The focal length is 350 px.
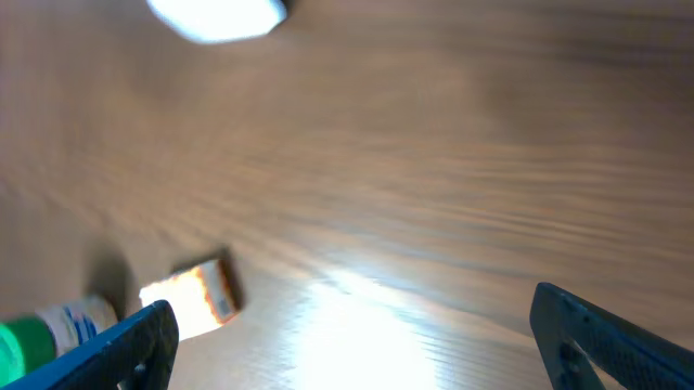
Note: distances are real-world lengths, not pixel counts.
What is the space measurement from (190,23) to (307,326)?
266mm

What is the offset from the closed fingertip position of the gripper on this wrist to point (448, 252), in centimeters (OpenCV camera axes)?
(7.3, 0.7, 15.0)

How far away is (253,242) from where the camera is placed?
0.296m

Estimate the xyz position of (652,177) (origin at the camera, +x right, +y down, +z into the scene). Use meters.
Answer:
(0.183, -0.010, 0.207)

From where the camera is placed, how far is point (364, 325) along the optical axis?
0.866 feet

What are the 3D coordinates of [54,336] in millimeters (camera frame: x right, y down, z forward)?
(-249, 123, 300)

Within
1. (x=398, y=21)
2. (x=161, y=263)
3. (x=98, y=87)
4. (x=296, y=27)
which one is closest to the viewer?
(x=398, y=21)

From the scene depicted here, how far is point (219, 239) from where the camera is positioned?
1.010ft

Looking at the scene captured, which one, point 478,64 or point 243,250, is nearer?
point 478,64

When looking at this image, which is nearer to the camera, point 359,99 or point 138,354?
point 138,354

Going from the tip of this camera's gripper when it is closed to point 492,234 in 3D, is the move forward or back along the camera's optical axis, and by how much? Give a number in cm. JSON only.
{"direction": "forward", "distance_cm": 14.0}

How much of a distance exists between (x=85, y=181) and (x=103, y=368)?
1.233ft

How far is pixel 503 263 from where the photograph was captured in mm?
233

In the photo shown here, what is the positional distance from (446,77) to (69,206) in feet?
1.305

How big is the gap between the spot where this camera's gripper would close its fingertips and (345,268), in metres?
0.176

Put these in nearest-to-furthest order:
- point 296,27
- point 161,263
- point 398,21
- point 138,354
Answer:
point 138,354 → point 398,21 → point 296,27 → point 161,263

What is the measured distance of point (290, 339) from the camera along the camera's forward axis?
285 mm

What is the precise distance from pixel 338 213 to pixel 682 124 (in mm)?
219

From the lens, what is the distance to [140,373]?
8.2cm

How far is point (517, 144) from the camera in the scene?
0.231 m

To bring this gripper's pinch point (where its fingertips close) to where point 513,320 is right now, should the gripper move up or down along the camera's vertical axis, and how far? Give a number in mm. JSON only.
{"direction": "down", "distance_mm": 49}

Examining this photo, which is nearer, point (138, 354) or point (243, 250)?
point (138, 354)

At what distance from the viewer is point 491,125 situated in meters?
0.236

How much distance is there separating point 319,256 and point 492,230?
12.8 centimetres

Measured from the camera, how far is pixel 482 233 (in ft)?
0.779

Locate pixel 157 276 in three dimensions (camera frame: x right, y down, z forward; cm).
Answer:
(-17.6, 7.9, 33.2)

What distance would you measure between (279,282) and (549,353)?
230mm
